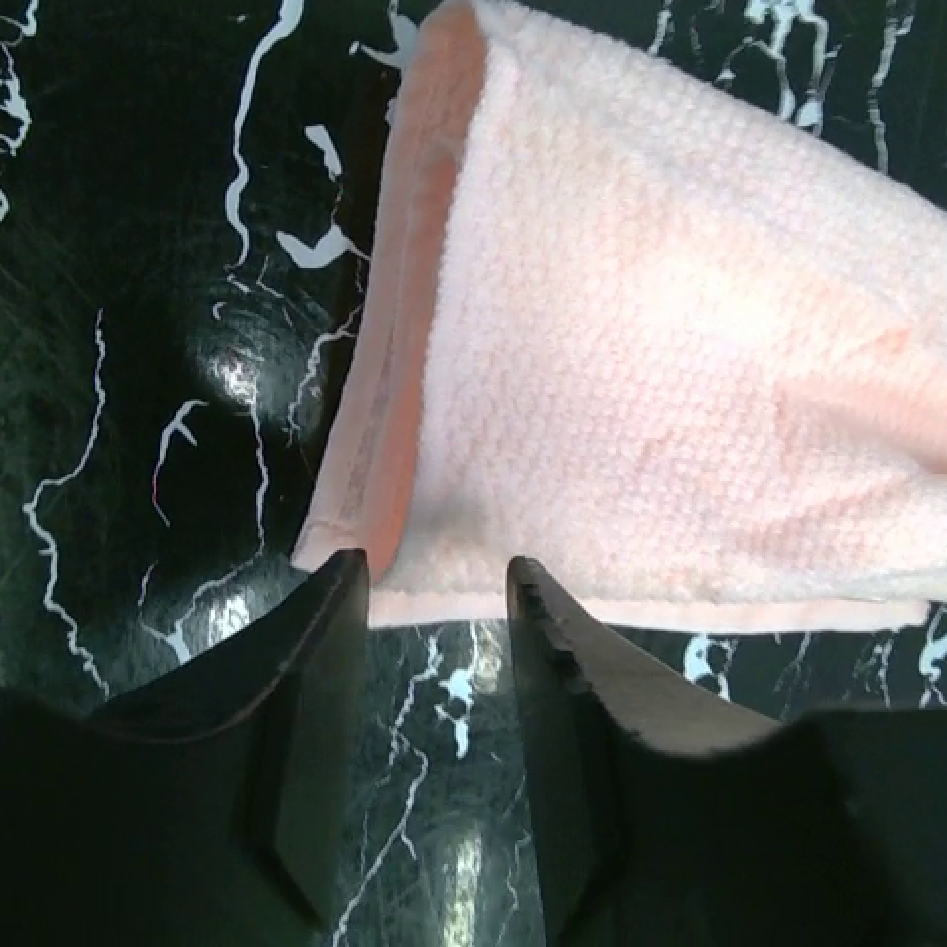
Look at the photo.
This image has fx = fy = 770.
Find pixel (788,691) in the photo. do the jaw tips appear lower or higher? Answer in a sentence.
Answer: In the photo, the jaw tips appear higher than pixel (788,691).
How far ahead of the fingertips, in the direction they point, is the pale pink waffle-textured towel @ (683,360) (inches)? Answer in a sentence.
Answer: I'd say 2.5 inches.
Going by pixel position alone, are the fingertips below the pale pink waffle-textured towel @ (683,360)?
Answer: Yes.
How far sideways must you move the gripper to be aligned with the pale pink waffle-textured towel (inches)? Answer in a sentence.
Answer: It comes to 2.4 inches to the right.
